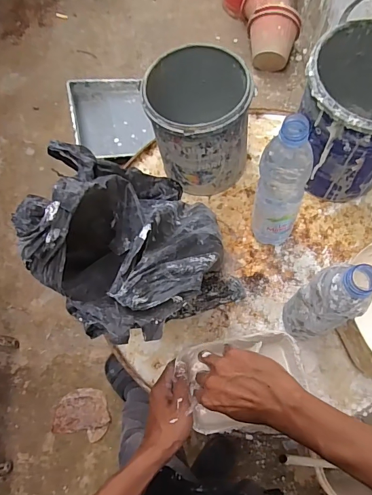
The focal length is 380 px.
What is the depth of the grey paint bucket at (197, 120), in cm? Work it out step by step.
Endpoints: (197, 44), (197, 196)
Actual size ≈ 23.7 cm
Size in the image = 196 − 44 = 152 px
Distance = focal length × actual size / size in the image = 380 × 23.7 / 152 = 59.2 cm
